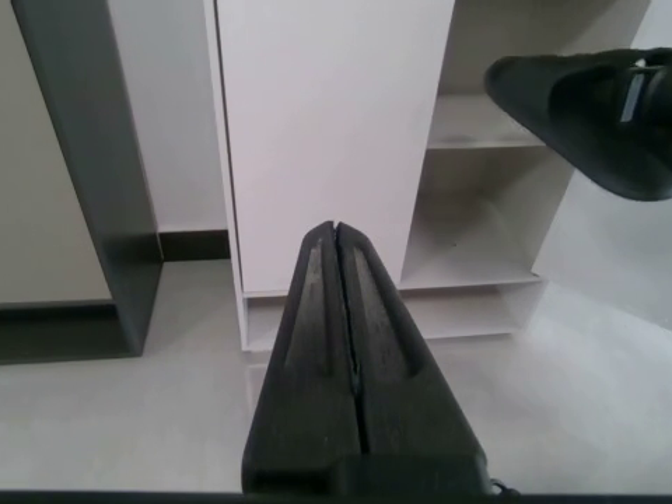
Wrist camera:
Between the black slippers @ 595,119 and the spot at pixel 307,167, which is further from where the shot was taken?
The spot at pixel 307,167.
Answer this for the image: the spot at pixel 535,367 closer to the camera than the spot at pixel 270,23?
No.
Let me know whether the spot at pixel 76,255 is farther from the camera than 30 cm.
Yes.
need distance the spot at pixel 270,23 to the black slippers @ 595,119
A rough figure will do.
32 cm.
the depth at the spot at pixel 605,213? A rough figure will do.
62 cm.
